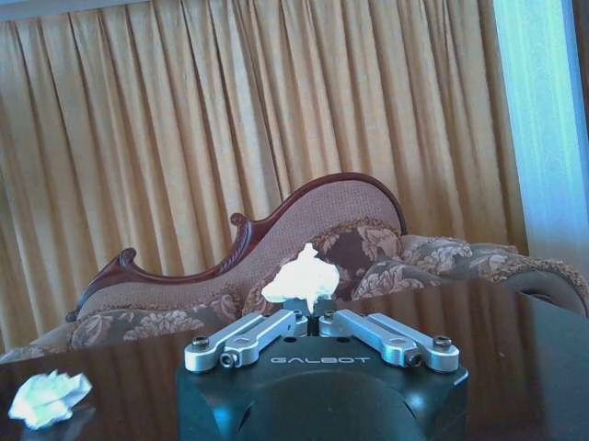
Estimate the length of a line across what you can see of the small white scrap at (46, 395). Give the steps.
True span: about 5.8 cm
Edge pixels: (26, 381), (72, 413)
Span in the image = sqrt((72 - 26)^2 + (413 - 381)^2) = 56 px
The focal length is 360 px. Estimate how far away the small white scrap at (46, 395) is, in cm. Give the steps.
Distance from the camera = focal length * true span / span in the image = 360 * 5.8 / 56 = 37.3 cm
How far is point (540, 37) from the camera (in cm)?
160.9
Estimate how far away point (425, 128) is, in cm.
231.3
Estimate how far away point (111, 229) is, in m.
2.24
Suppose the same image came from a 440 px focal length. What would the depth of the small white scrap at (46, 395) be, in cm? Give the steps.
Distance from the camera = focal length * true span / span in the image = 440 * 5.8 / 56 = 45.6 cm
